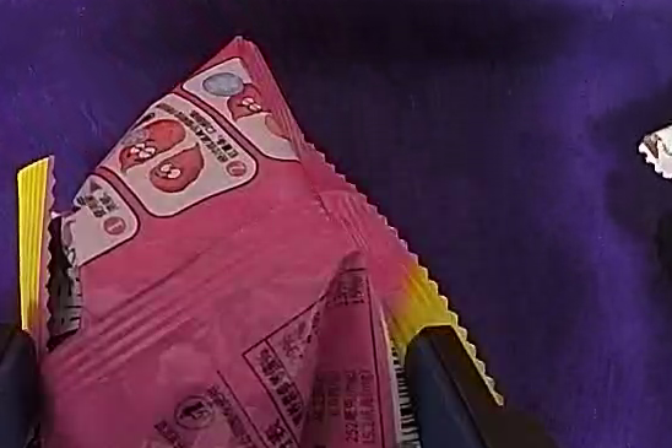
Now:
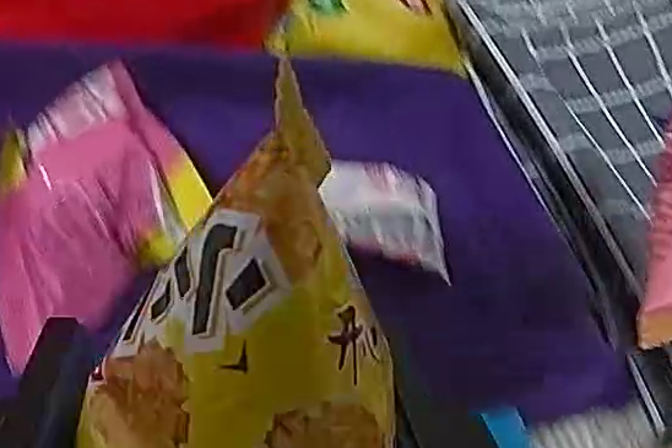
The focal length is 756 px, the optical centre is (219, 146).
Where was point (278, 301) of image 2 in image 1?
moved
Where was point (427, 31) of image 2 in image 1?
out of view
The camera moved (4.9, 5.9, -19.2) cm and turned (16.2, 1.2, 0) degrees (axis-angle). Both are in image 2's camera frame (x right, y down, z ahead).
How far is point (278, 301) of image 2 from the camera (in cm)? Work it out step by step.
Same point in image 1: it moved, so can't triangulate
Estimated depth ≈ 8.7 cm
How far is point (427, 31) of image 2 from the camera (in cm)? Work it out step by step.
Same point in image 1: out of view, so can't triangulate
Estimated depth ≈ 45.9 cm
